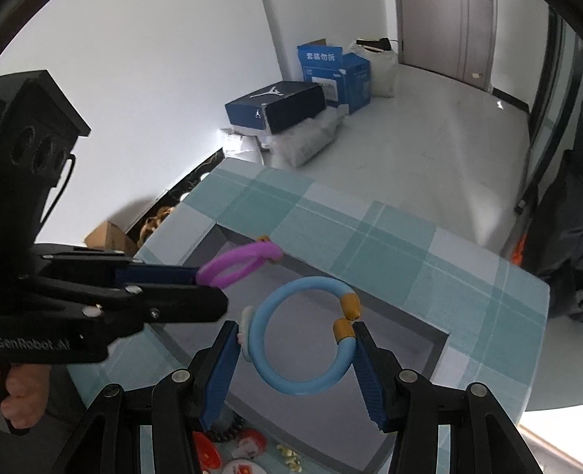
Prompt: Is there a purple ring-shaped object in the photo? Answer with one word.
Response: Yes

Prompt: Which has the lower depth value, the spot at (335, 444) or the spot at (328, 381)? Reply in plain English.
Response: The spot at (328, 381) is in front.

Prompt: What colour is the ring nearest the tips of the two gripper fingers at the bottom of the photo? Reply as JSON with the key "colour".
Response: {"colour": "light blue"}

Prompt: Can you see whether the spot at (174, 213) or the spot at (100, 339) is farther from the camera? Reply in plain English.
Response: It's the spot at (174, 213).

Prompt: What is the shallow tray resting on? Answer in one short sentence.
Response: The tray is resting on a table with a checked top.

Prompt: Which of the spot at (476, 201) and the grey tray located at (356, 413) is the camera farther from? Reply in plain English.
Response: The spot at (476, 201) is further away.

